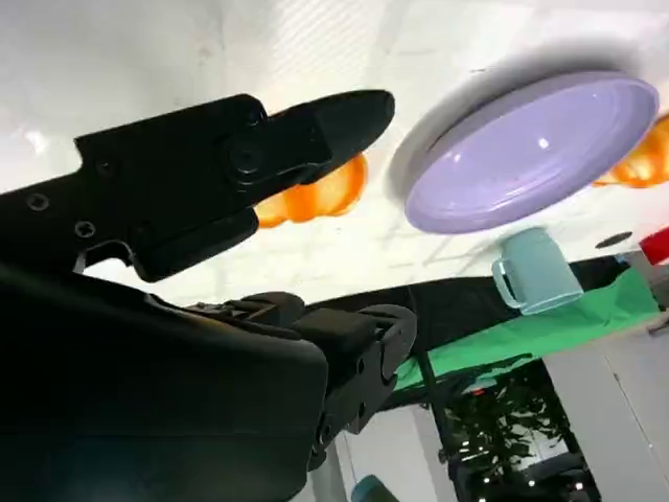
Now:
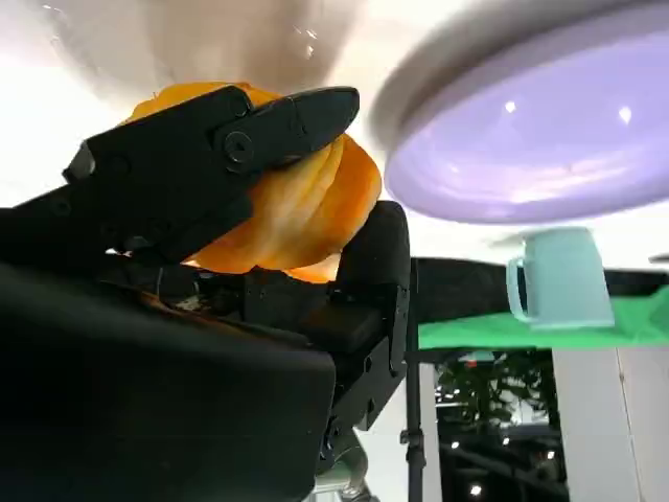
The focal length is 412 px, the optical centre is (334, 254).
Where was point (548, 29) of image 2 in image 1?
[487, 101]
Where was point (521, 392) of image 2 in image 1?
[530, 422]
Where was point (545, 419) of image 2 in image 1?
[562, 446]
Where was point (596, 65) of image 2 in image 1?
[517, 114]
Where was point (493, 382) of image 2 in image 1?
[502, 419]
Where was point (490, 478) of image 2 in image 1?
out of view
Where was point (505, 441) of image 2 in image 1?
[531, 483]
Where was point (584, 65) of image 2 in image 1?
[510, 116]
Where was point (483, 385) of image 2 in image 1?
[493, 424]
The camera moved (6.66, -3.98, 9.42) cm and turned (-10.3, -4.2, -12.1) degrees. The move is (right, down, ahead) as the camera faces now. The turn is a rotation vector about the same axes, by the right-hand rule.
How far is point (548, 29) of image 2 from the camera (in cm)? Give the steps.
Match in image 1: (487, 101)
Lens distortion: small
Corrected for the turn = (487, 101) rotated by (10.3, 4.2, 12.1) degrees = (578, 48)
Disparity in x = 578 − 548 = 30 px
Pixels from centre = 578 − 334 = 244 px
Depth = (focal length × move right − pixels from centre × move ahead) ÷ disparity = (412 × 6.66 − 244 × 9.42) ÷ 30 = (2743.92 − 2298.48) ÷ 30 = 445.44 ÷ 30 = 14.8 cm
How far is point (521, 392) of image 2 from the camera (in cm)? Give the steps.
Match in image 1: (530, 422)
Lens distortion: small
Corrected for the turn = (530, 422) rotated by (10.3, 4.2, 12.1) degrees = (523, 384)
Disparity in y = 384 − 392 = -8 px, too small to triangulate
Estimated depth ≈ 397.7 cm
